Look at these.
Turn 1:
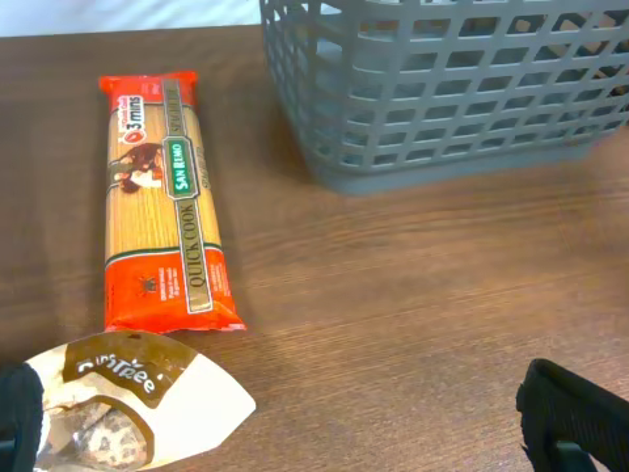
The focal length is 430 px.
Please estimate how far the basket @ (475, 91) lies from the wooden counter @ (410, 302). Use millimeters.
166
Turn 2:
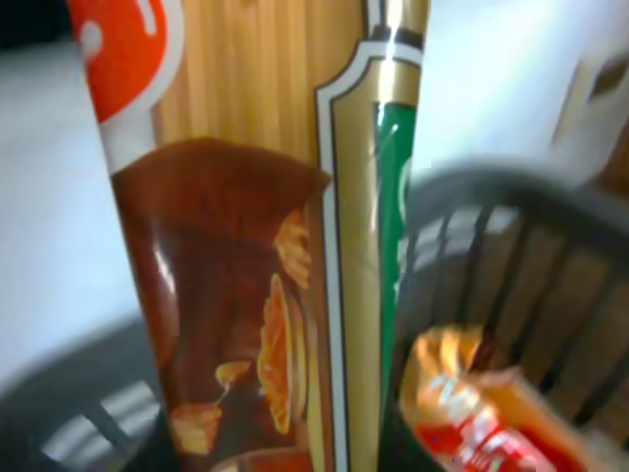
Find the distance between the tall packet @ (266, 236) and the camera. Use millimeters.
58
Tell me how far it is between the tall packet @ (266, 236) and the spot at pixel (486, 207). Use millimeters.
344
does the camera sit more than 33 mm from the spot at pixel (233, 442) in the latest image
Yes
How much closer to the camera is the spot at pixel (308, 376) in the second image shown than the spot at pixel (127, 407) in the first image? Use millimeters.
152
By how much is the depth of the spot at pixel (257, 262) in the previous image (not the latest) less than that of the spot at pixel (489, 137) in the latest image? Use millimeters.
208
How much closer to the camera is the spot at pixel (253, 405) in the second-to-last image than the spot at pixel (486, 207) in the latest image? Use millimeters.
107
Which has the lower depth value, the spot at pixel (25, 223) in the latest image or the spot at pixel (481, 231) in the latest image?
spot at pixel (25, 223) in the latest image
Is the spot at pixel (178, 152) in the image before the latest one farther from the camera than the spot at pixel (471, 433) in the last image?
Yes
